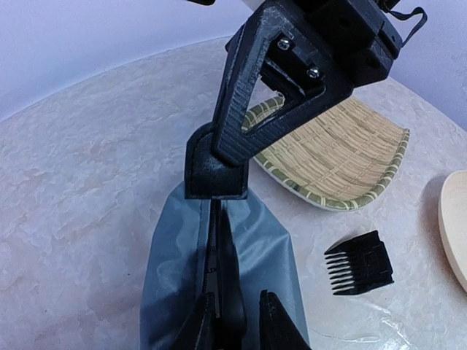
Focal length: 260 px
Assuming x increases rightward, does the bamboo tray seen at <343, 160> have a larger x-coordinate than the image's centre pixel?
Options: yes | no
yes
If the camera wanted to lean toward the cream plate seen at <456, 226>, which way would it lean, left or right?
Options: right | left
right
